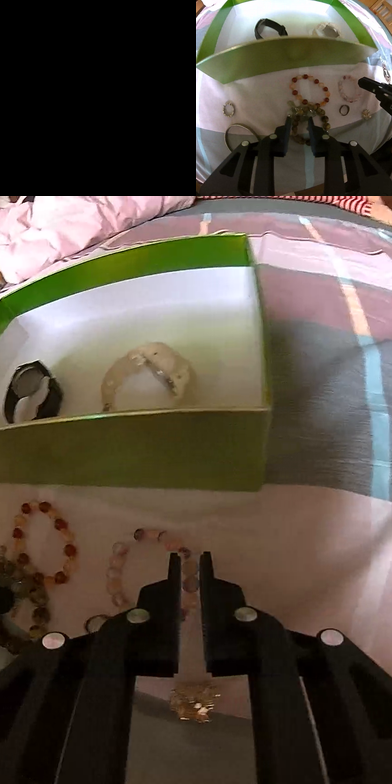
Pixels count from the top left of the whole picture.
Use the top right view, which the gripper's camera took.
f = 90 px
Operator: Between the pale watch near <327, 31> and the green box near <268, 63>, which is at greater depth?
Robot: pale watch
Operator: Which one is less deep in the scene, the spot at <273, 116> or the gold charm near <366, 113>?
Robot: spot at <273, 116>
Operator: Checking: how far is the black watch near <271, 29> from the pale watch near <327, 31> in mm? Number only.
Robot: 115
Operator: Say which is nearer to the lens: the spot at <279, 159> or the black watch near <271, 29>.
Robot: spot at <279, 159>
Operator: How far does the gold charm near <366, 113> sit from the green box near <268, 63> in mm? Number only.
Robot: 201
Operator: Can you tell how far the spot at <231, 101> is from the camera in mm? Number only.
Robot: 118
Operator: does the spot at <305, 139> sit closer to the lens than the spot at <321, 66> does
True or false?
Robot: true
